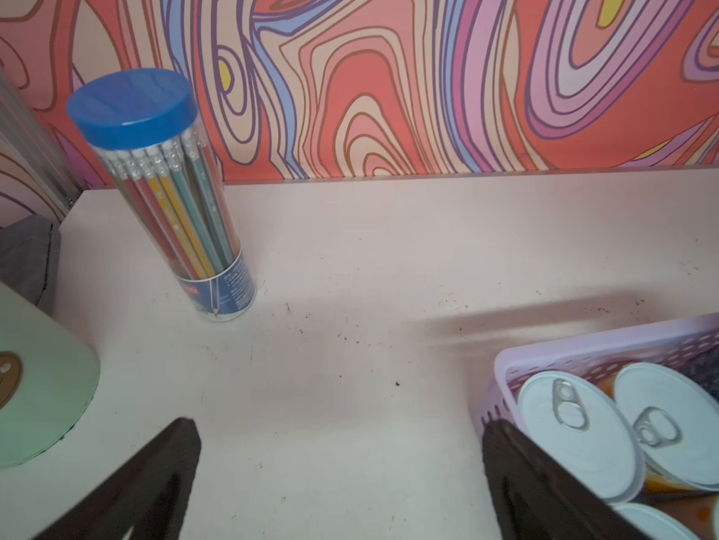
> How much do the fingers need to go left or right to get in line with the white-lidded can at column 576, row 424?
right 16.3 cm
> How far ahead of the fingertips is the white-lidded can at column 576, row 424, measured along the gripper's pointing direction?
7.6 cm
> left or right of the jaws: the lilac basket at column 591, row 355
right
> How much does the wrist need to advance for the fingertips to be even with the lilac basket at column 591, row 355?
10.7 cm
